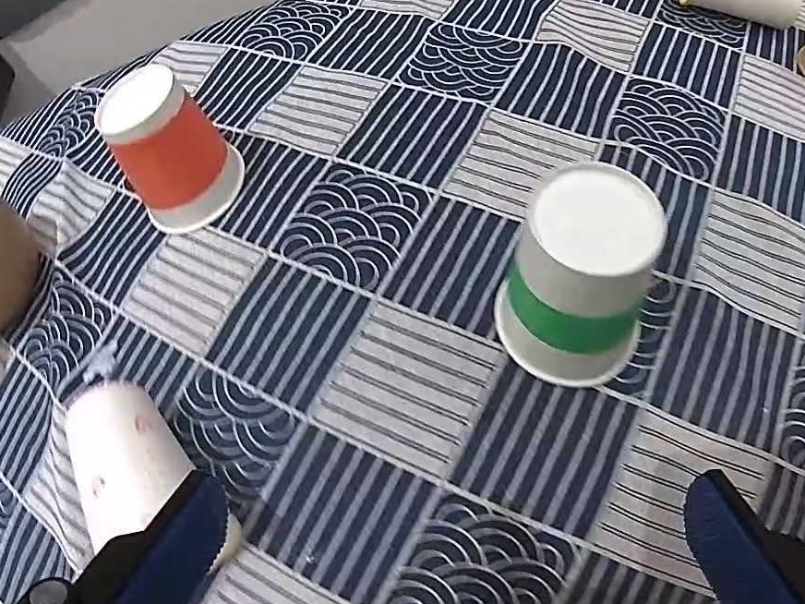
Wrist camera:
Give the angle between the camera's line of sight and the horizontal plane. 64°
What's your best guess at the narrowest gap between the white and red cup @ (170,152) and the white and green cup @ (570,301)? 17.8 cm
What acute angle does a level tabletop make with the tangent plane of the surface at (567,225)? 1°
